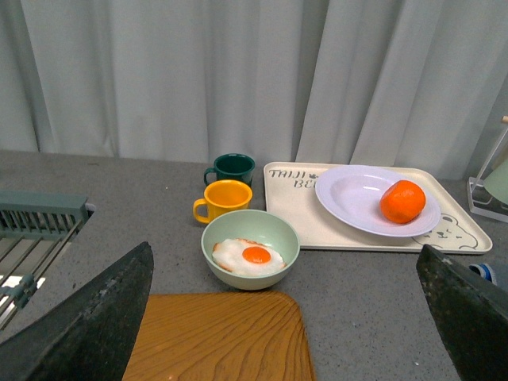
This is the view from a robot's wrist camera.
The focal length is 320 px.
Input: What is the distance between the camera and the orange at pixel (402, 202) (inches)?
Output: I'd estimate 21.1 in.
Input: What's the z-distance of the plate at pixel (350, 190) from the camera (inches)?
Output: Its depth is about 26.0 in.
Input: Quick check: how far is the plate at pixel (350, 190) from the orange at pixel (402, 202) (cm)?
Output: approx 13.7 cm
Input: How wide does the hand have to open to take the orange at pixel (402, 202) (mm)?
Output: I'd say 75 mm.
